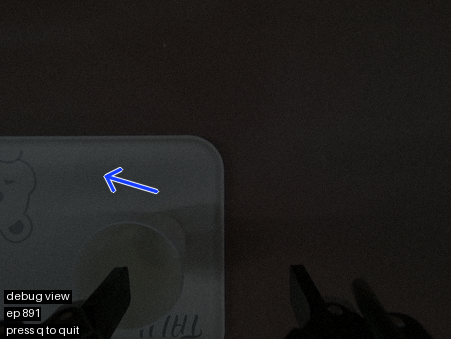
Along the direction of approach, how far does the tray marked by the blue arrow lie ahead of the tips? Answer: 111 mm
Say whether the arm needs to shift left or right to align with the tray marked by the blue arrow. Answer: left
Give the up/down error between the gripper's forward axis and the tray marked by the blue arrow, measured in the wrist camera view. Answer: up by 41 mm
